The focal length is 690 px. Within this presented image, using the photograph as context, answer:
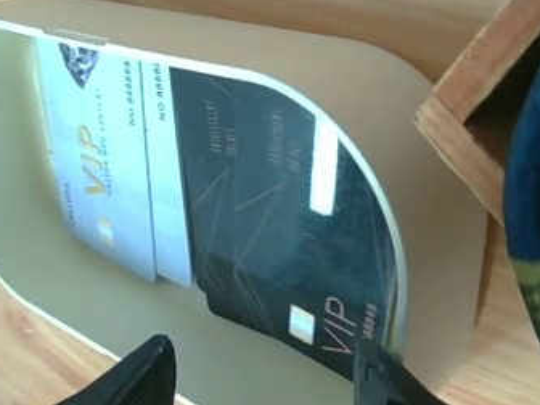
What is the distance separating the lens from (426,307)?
0.141 m

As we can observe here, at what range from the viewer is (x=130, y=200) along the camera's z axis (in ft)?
0.774

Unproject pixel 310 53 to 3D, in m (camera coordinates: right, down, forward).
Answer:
(0.009, -0.032, 0.152)

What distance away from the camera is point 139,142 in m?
0.223

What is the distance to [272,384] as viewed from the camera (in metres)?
0.194

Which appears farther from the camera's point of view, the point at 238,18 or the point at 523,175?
the point at 238,18

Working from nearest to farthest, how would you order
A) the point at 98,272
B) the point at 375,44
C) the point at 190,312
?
the point at 375,44, the point at 190,312, the point at 98,272

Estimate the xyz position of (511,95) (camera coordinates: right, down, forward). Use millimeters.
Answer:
(36, -16, 102)

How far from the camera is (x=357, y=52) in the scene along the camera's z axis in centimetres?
15.7

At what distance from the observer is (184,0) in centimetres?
20.4

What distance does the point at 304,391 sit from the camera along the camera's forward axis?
0.190m

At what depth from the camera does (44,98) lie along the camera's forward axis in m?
0.248

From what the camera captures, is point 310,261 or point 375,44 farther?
point 310,261

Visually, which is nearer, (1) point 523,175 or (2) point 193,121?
(1) point 523,175

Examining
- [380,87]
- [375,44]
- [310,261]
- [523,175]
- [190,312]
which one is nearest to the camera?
[523,175]

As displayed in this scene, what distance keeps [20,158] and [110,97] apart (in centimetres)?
5.2

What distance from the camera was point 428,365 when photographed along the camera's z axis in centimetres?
15.4

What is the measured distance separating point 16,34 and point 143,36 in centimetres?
8.5

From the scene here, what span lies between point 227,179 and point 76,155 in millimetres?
74

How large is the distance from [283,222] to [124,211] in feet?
0.241

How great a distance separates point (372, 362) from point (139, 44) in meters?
0.089

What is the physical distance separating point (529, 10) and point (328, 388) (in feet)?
0.418

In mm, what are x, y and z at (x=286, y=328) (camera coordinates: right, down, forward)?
(5, 38, 204)
